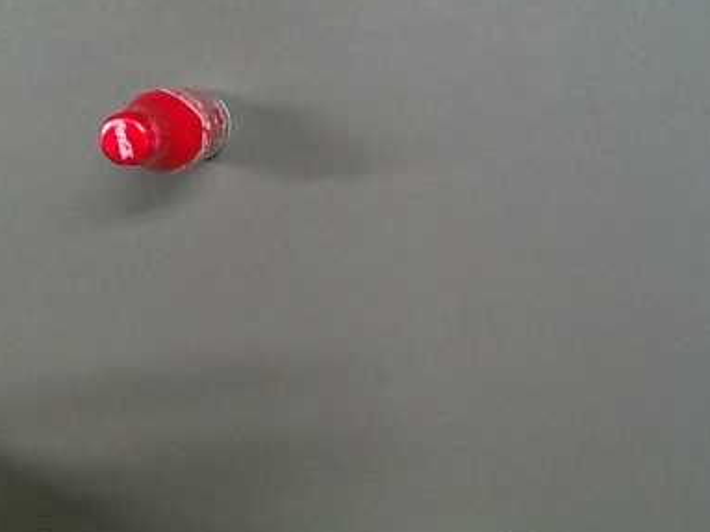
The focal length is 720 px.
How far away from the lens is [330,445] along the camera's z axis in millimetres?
625

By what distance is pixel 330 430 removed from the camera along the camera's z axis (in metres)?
0.622

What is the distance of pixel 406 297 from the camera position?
0.595 metres

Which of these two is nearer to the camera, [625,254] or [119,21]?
[119,21]

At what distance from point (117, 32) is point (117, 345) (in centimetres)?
25.3

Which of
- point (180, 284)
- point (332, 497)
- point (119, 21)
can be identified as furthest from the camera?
point (332, 497)

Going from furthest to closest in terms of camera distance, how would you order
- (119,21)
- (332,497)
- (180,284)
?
(332,497) → (180,284) → (119,21)

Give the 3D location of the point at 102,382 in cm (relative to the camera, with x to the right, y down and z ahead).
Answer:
(-22.0, 10.2, 60.8)

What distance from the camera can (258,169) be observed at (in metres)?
0.568

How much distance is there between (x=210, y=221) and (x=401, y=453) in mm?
261

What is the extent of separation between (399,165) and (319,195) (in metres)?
0.067

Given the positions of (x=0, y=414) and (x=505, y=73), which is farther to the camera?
(x=0, y=414)

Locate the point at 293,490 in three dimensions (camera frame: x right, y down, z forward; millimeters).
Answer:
(-56, 204, 635)

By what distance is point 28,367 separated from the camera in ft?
1.982

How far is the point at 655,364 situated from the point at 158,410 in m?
0.430

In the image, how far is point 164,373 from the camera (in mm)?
607

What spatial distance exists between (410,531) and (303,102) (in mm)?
391

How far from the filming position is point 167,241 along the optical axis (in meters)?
0.580

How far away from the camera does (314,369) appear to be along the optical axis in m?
0.608

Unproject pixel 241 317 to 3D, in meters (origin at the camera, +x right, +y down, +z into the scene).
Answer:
(-0.095, 0.044, 0.596)

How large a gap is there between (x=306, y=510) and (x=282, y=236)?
25.5cm

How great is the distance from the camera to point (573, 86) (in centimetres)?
55.8

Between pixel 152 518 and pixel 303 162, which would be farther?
pixel 152 518
